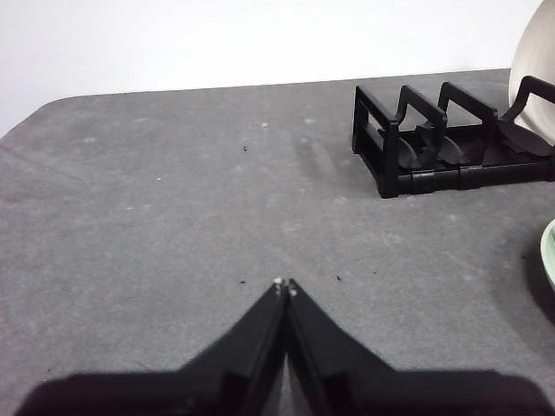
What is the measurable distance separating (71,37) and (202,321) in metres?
0.60

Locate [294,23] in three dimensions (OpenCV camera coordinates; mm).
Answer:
(28, -311, 694)

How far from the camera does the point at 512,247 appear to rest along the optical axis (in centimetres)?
32.9

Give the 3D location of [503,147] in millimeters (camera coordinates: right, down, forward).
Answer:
(259, -70, 468)

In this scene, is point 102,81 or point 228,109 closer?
point 228,109

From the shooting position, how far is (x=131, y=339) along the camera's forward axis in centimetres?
26.9

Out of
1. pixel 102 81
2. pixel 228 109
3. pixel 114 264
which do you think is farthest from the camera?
pixel 102 81

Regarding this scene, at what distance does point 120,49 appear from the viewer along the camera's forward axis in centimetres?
68.5

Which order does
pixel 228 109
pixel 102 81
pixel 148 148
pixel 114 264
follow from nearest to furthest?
pixel 114 264, pixel 148 148, pixel 228 109, pixel 102 81

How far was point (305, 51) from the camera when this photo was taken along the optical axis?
718 millimetres

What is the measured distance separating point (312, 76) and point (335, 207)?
1.397ft

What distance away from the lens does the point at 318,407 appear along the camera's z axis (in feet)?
0.25

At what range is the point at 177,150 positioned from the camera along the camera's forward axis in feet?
1.67

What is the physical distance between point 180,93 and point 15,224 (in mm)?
395

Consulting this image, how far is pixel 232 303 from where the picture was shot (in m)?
0.29

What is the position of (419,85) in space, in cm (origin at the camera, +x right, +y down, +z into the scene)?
(24.4, -21.2, 70.4)

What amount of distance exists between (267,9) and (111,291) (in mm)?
548

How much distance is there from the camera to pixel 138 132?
22.27 inches

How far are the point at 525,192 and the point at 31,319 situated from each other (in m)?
0.44

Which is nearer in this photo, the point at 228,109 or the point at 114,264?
the point at 114,264

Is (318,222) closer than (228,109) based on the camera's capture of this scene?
Yes

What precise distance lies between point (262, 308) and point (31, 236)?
34.2 centimetres

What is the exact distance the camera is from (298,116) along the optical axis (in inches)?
23.40
